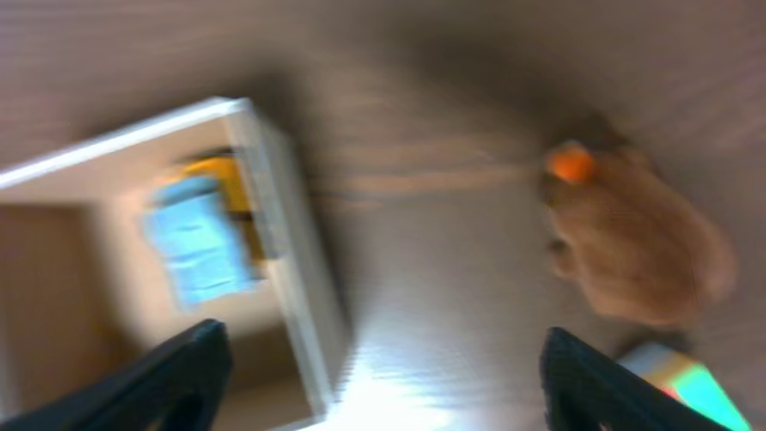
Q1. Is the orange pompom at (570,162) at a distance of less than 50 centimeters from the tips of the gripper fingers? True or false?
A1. true

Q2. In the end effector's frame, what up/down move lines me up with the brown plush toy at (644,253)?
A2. down by 51 millimeters

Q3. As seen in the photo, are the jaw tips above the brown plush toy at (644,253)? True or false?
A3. false

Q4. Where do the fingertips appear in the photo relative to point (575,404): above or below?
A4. above

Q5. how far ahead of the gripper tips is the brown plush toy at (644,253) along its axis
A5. 138 millimeters

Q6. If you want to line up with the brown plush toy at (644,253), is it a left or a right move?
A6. right

